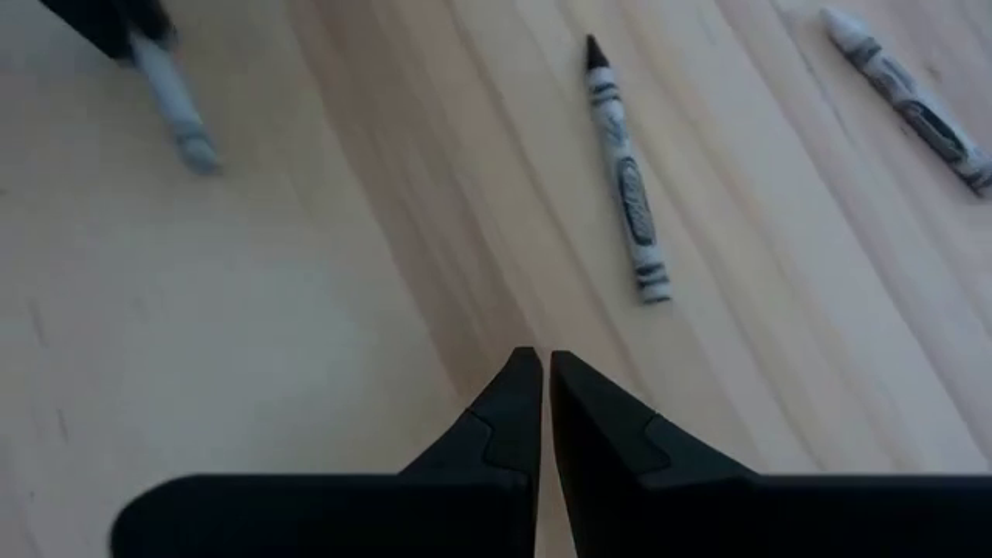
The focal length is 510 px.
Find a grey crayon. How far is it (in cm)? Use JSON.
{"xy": [600, 79], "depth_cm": 16.6}
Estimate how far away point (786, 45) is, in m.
0.182
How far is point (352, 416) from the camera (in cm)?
14.0
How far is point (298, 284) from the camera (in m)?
0.145
